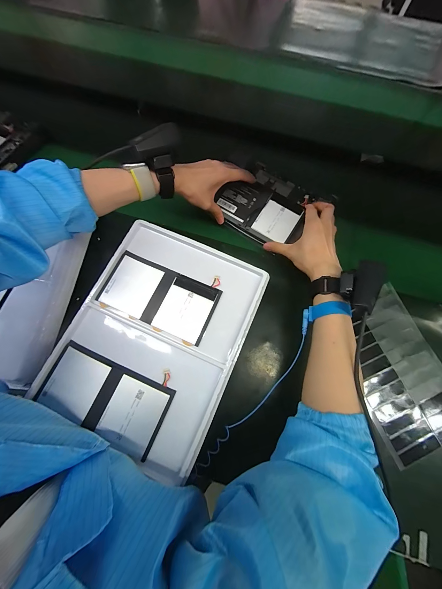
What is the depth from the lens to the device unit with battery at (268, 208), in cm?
45.4
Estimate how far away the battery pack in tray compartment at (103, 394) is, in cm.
30.3
